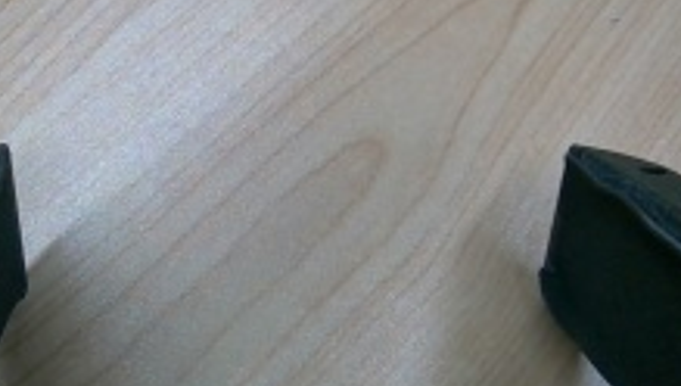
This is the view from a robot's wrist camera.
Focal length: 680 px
In the depth comparison of pixel (157, 365) and pixel (359, 60), the closer one is pixel (157, 365).
The z-distance from the camera to pixel (418, 194) is 11.2 centimeters.
From the look of it, pixel (449, 147) is 11.7 centimeters from the camera.
Checking pixel (551, 284) against pixel (508, 45), the one with less depth is pixel (551, 284).
Along the camera's viewing axis, pixel (296, 278) is 10.3 centimeters out.
Going straight from pixel (449, 147) to pixel (157, 365) covers 5.9 centimeters.
